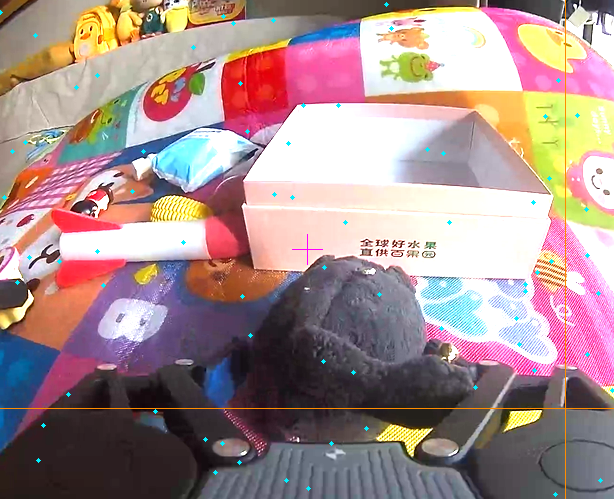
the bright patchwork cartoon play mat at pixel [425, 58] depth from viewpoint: 15 in
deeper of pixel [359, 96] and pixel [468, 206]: pixel [359, 96]
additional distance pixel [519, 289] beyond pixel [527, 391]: 5 in
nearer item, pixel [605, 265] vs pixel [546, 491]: pixel [546, 491]
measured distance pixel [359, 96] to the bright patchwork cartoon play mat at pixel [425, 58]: 4 in
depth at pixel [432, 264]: 9 in
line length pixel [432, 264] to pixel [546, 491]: 8 in
